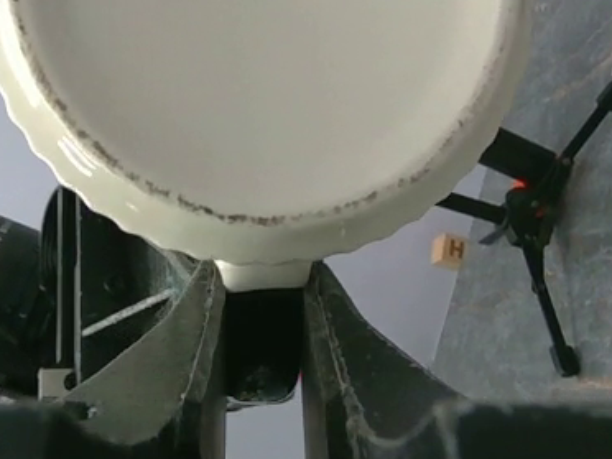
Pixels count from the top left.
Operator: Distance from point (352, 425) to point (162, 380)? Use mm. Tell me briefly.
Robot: About 27 millimeters apart.
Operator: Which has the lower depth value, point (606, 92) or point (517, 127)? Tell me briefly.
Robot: point (606, 92)
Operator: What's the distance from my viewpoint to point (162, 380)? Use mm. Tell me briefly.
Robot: Roughly 85 millimeters.
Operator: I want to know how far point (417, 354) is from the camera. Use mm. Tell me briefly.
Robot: It's about 813 millimeters away.
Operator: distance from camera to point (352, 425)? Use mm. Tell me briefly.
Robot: 68 millimeters from the camera.
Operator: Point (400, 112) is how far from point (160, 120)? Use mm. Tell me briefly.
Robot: It comes to 35 millimeters.
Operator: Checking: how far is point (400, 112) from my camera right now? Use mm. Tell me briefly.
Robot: About 105 millimeters.
